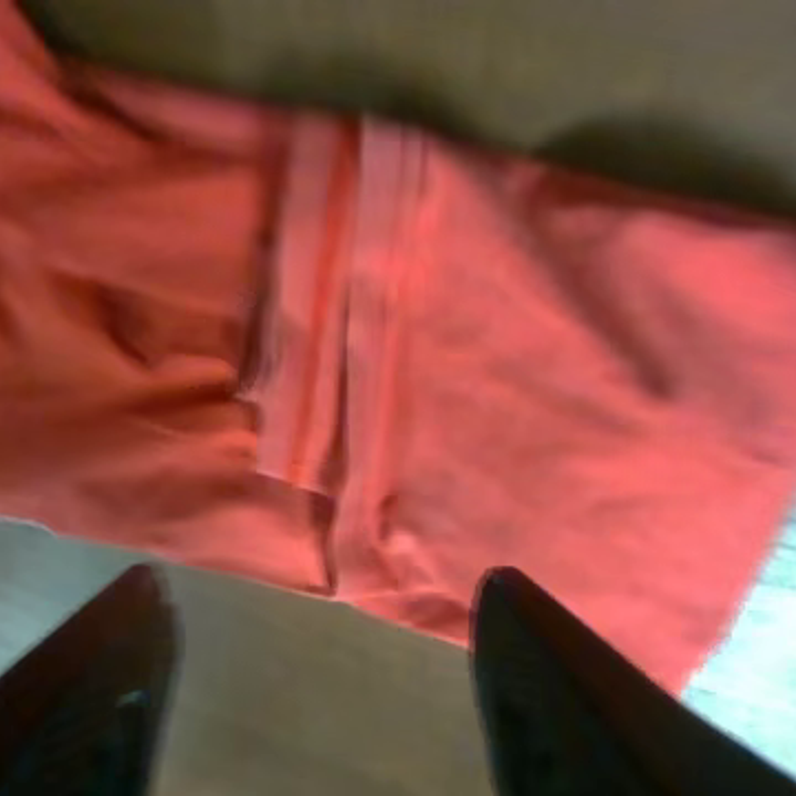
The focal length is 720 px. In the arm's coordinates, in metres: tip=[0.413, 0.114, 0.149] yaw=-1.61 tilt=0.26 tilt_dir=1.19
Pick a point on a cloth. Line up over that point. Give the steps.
Cloth: pixel (339, 357)
Spot straight below the gripper: (429, 368)
Error right in the image ≈ -0.028 m
Error up in the image ≈ 0.001 m
Image right, in the arm's axes = (cos(yaw), sin(yaw)) = (cos(-1.61), sin(-1.61)) = (-0.039, -0.999)
Image up, in the arm's axes = (-sin(yaw), cos(yaw)) = (0.999, -0.039)
Move = error right · image right + error up · image up = -0.028 · (-0.039, -0.999) + 0.001 · (0.999, -0.039) = (0.002, 0.028) m
Target = tip + move = (0.413, 0.114) + (0.002, 0.028) = (0.415, 0.142) m
Distance to move = √(0.002² + 0.028²) = 0.028 m
Already lined up (within 0.02 m)? 0.028 ≥ 0.02, so no
